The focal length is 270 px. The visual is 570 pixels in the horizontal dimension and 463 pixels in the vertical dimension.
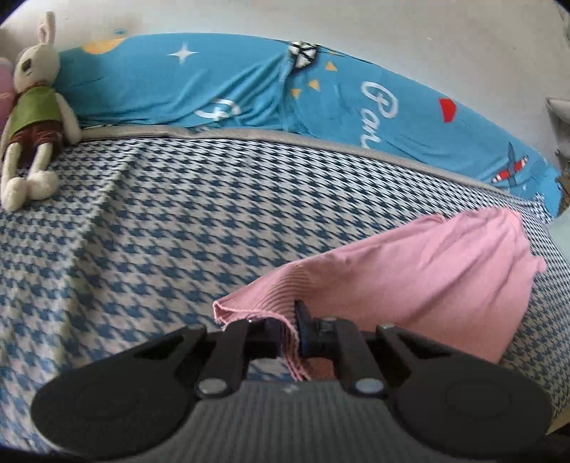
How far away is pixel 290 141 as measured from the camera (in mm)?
410

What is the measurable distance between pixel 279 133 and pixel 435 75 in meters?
0.396

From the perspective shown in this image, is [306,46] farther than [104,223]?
Yes

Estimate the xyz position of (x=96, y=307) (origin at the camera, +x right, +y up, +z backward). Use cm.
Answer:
(-15.7, -5.2, -17.0)

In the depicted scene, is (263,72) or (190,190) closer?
(190,190)

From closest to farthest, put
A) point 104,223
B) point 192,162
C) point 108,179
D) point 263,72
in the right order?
1. point 104,223
2. point 108,179
3. point 192,162
4. point 263,72

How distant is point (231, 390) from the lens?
5.8cm

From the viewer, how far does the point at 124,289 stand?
0.619 feet

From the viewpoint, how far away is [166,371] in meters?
0.060

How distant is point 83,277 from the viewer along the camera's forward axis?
181 millimetres

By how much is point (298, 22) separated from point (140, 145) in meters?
0.367

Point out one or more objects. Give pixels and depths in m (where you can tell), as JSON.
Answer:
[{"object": "pink garment", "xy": [420, 281]}, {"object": "toy rabbit", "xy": [30, 107]}, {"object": "houndstooth bed cover", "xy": [150, 227], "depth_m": 0.240}, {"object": "blue sheet", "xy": [249, 89], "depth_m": 0.382}]

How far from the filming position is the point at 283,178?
0.335 meters

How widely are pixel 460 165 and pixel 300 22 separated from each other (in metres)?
0.455

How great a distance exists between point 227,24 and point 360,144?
35.2 cm

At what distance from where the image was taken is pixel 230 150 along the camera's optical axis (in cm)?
36.0

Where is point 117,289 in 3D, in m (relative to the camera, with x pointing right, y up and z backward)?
(-0.145, -0.039, -0.186)

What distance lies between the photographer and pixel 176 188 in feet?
0.934
